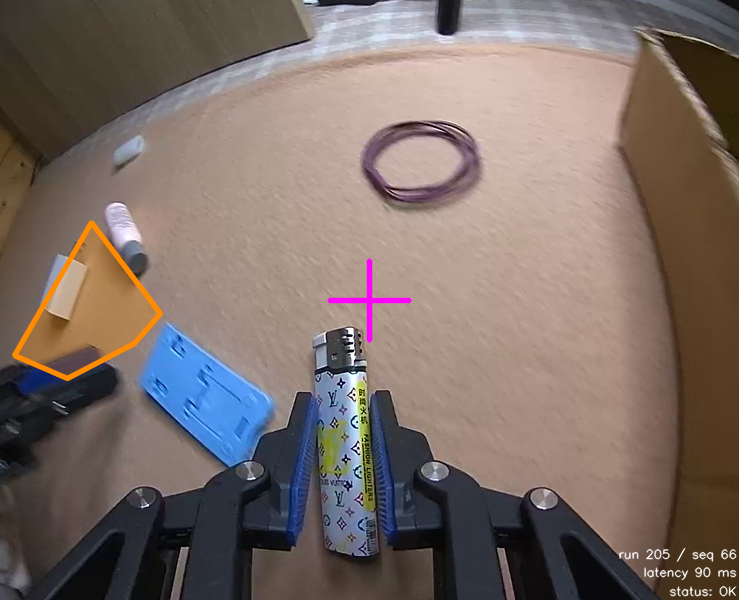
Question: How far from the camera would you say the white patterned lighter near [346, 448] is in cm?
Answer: 11 centimeters.

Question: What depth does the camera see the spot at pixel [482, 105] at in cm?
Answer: 16 centimeters.

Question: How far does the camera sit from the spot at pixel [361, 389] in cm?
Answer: 11 centimeters.

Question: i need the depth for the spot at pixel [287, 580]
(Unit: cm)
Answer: 11 centimeters.

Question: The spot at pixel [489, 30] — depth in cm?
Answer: 18 centimeters.

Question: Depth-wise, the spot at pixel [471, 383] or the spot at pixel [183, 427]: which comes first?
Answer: The spot at pixel [471, 383].

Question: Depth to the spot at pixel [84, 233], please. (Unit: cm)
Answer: 24 centimeters.

